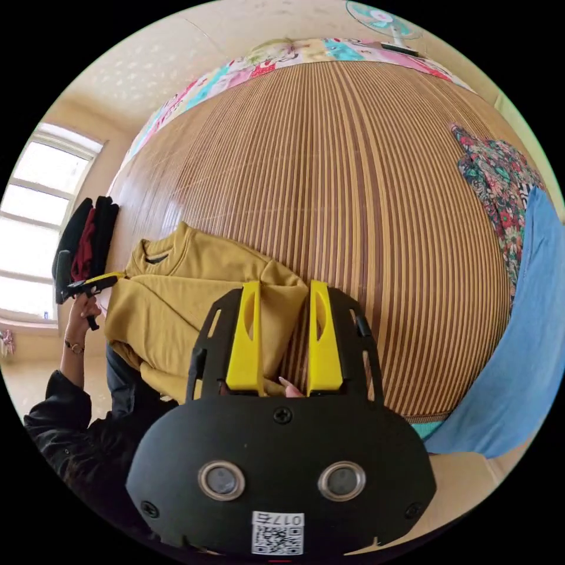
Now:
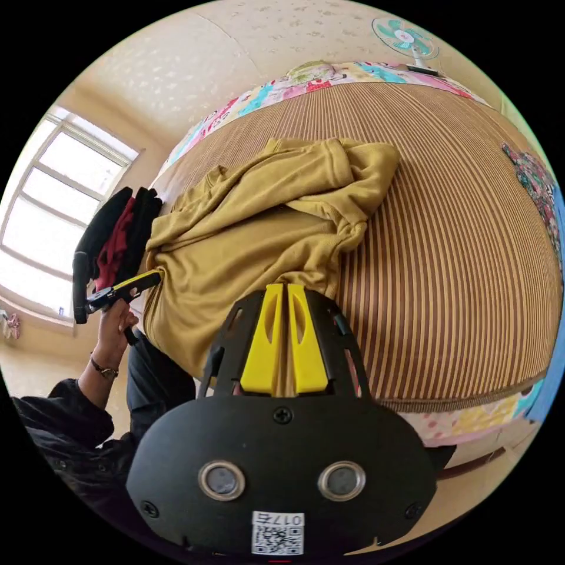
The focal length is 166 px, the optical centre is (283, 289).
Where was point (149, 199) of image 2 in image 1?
[107, 207]
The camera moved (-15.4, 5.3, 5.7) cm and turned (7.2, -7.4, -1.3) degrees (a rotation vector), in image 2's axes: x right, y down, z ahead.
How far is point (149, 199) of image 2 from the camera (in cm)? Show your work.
In image 1: (107, 207)
Lens distortion: too large to triangulate
Depth ≈ 48.8 cm
